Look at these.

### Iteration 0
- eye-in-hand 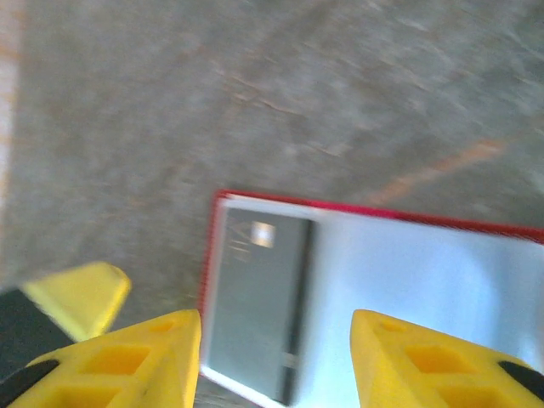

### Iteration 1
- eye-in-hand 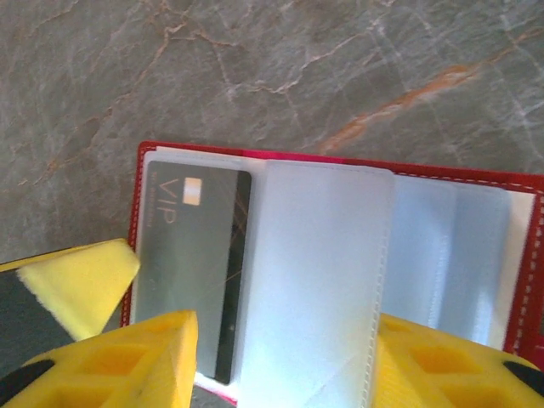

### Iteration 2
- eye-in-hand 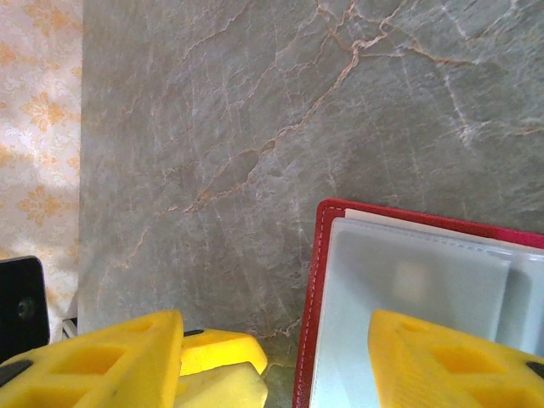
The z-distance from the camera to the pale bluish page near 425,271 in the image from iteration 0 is 118 mm.
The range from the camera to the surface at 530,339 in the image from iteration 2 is 80 mm.
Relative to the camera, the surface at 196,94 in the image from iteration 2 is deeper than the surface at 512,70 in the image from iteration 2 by 126 mm.
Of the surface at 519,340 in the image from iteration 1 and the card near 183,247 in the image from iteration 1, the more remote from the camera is the card near 183,247 in the image from iteration 1.
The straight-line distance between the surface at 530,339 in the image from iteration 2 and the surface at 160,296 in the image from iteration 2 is 229 mm.
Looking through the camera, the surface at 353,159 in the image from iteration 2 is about 125 mm away.
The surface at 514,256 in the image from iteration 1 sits 89 mm from the camera.
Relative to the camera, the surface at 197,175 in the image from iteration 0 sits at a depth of 214 mm.
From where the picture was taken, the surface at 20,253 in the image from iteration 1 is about 239 mm away.
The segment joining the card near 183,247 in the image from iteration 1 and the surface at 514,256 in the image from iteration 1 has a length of 114 mm.
